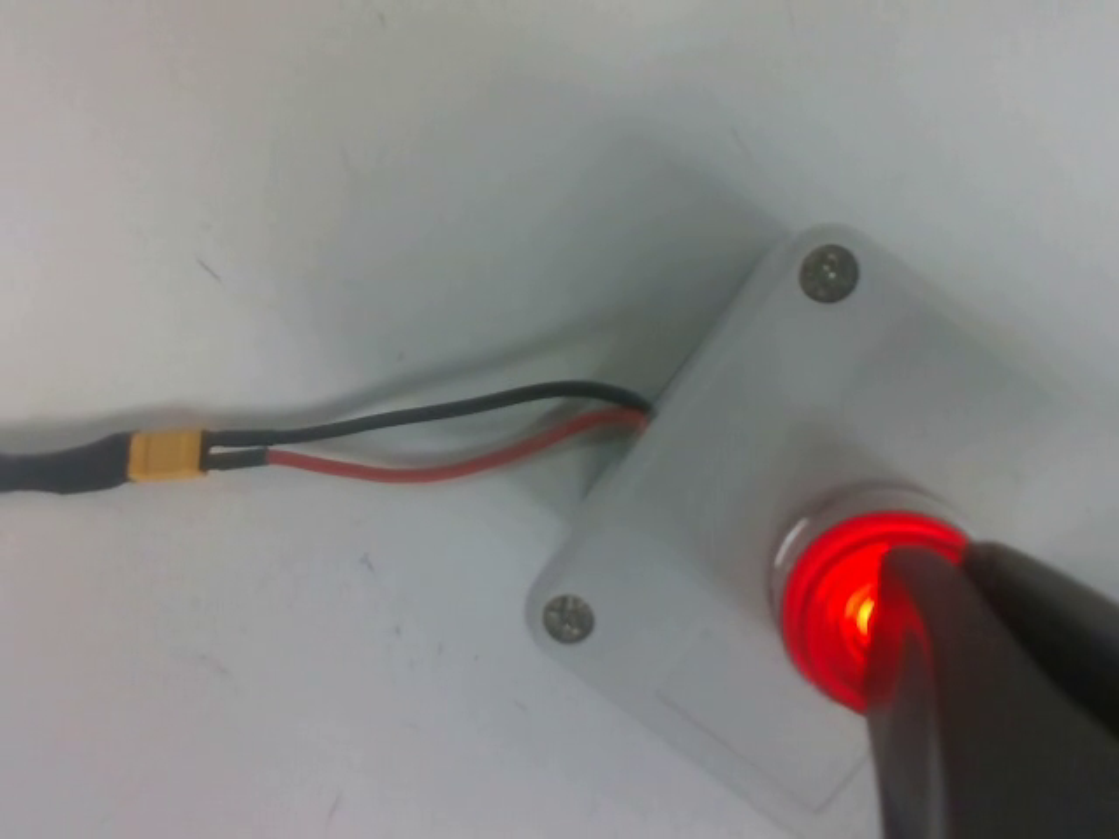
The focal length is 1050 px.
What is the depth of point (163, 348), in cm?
22.0
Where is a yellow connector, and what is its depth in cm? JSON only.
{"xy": [161, 455], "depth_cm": 21.8}
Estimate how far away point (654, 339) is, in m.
0.205
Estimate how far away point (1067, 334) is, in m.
0.193
